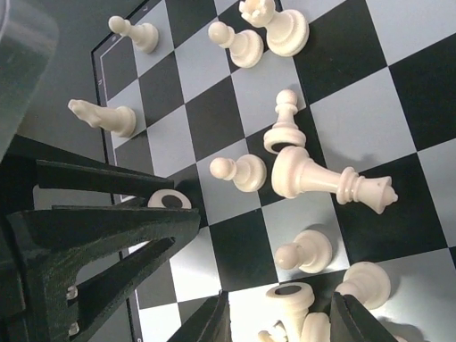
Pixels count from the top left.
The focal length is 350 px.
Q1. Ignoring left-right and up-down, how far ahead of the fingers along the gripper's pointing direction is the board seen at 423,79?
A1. About 4.6 cm.

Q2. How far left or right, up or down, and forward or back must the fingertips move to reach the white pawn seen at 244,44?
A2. 1.5 cm left, then 6.4 cm up, then 8.4 cm forward.

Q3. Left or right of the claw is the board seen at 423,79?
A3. Right.

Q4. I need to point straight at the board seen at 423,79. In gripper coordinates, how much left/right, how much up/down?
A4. 4.6 cm right, then 5.6 cm up.

